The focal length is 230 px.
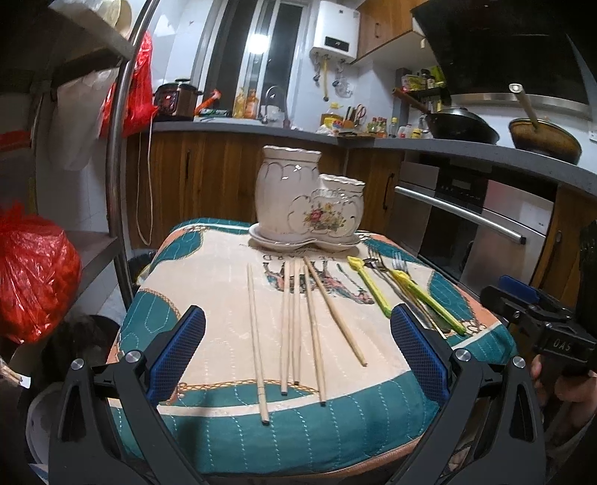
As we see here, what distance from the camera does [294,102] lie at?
1.513 metres

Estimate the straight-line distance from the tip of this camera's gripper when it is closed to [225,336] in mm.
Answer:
77

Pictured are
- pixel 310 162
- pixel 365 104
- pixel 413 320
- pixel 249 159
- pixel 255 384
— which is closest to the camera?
pixel 413 320

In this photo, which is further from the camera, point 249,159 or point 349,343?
point 249,159

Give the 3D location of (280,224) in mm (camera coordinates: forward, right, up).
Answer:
(322, -22, 29)

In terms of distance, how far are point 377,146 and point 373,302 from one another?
825 millimetres

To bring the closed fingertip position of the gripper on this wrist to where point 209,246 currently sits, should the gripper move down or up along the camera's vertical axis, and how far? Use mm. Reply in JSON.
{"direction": "up", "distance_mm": 32}

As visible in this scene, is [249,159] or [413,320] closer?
[413,320]

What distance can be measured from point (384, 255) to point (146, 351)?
38.5cm

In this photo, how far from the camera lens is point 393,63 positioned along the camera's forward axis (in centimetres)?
119.4

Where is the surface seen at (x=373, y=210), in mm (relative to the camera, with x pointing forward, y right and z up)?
(948, 336, 149)

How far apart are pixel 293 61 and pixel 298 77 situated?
0.259 metres

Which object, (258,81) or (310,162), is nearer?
(310,162)

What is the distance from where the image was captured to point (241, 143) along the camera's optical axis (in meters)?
1.046

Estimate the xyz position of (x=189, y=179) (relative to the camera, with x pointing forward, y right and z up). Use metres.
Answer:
(1.052, -0.543, 0.334)

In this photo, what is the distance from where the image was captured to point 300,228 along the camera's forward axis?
1.094 ft

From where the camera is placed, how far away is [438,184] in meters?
0.592

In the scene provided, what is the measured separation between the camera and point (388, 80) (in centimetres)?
131.4

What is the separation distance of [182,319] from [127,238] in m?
1.318

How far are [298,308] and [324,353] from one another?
0.059m

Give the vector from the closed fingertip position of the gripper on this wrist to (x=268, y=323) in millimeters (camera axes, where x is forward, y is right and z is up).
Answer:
(62, -24, -34)

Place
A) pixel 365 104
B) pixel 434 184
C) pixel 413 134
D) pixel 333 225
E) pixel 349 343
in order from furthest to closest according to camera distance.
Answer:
pixel 365 104 > pixel 413 134 > pixel 434 184 > pixel 333 225 > pixel 349 343

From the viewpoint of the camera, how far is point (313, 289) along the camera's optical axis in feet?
0.839

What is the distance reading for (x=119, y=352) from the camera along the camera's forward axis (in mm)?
123

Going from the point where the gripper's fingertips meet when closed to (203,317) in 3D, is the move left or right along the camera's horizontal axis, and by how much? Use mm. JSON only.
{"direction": "left", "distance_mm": 47}

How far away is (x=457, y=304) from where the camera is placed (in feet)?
0.829

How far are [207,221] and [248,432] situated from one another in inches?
14.06
